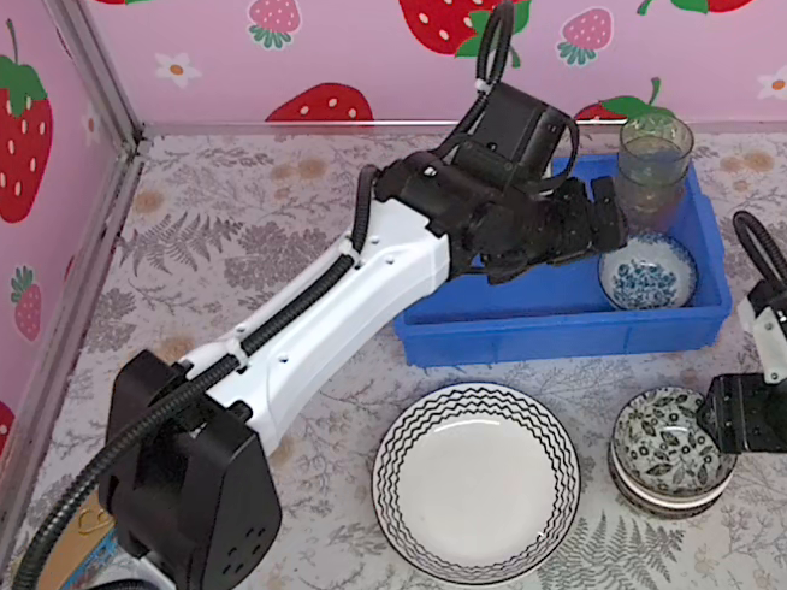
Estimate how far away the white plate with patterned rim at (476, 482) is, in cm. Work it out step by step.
Endpoints: (403, 409), (549, 555)
True size ~ 20.6 cm
Size in pixels = sqrt((549 - 403)**2 + (555 - 409)**2) = 206 px
Focal length ~ 880 px
Depth = focal length * true size / size in pixels = 880 * 20.6 / 206 = 88.0 cm
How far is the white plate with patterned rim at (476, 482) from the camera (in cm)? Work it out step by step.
Endpoints: (403, 556), (549, 409)
True size ~ 20.3 cm
Size in pixels = sqrt((549 - 403)**2 + (556 - 409)**2) = 207 px
Depth = focal length * true size / size in pixels = 880 * 20.3 / 207 = 86.3 cm
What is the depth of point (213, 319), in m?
1.048
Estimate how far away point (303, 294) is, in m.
0.527
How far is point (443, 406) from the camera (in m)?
0.928
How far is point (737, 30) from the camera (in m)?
1.163
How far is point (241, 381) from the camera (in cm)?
48.7
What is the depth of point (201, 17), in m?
1.123
